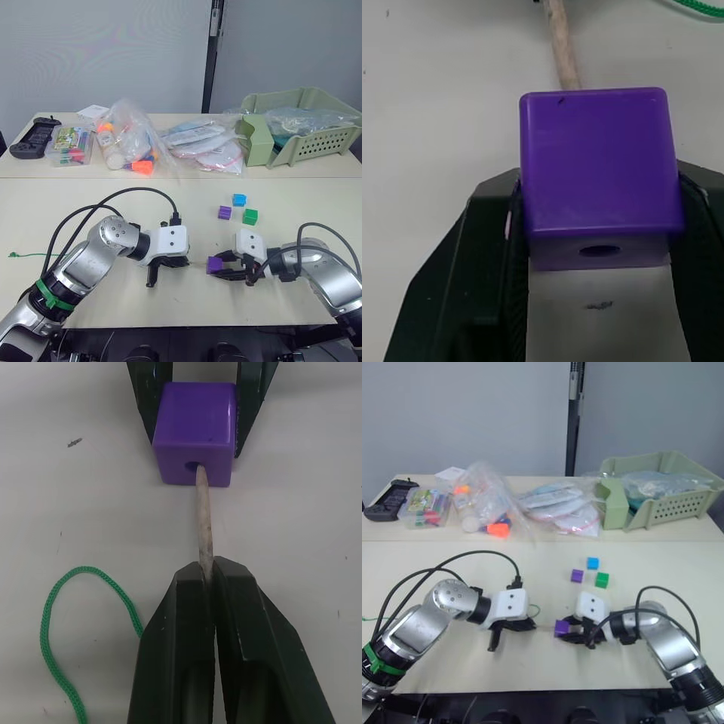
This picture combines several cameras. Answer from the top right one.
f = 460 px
**Would you say the purple block at (597, 175) is wider than 3.8 centimetres?
A. Yes
B. No**
B. No

